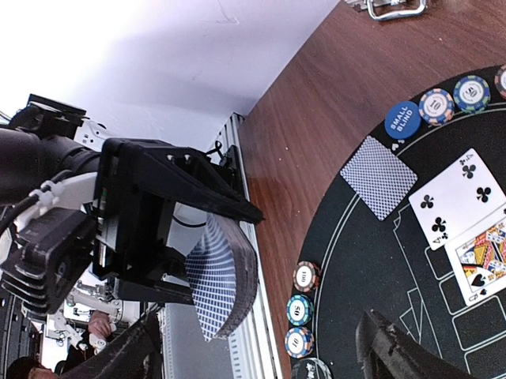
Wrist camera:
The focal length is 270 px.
- axial distance tip to the card deck at (226, 276): 3.4 cm.
- lateral move to align with the card deck at (226, 276): 1.6 cm to the left.
